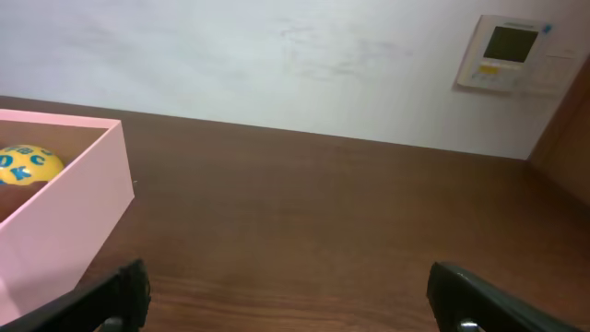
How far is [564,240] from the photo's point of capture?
0.41 meters

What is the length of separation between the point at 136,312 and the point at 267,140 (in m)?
0.48

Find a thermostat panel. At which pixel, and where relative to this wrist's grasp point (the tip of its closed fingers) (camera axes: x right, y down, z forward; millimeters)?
(510,51), offset (390, -238, 434)

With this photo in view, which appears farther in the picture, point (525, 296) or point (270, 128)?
point (270, 128)

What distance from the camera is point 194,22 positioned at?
1.733 ft

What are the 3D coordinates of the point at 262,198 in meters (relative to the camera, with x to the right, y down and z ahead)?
(-0.041, 0.046, 0.405)

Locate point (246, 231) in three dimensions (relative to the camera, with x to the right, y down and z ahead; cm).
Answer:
(-5.3, 7.7, 34.6)

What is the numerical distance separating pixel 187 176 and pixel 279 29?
30.6 centimetres

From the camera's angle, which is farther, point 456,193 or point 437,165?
point 437,165

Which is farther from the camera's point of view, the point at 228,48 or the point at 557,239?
the point at 228,48

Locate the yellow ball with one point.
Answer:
(27, 165)

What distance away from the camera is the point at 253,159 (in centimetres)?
49.5

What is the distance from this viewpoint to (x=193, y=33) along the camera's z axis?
537 mm

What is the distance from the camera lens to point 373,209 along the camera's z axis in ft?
1.37

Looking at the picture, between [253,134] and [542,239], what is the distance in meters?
0.48

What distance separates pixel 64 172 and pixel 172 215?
0.14 m

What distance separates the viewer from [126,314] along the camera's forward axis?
82mm

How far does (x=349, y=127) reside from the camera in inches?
24.52

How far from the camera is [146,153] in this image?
0.46 m
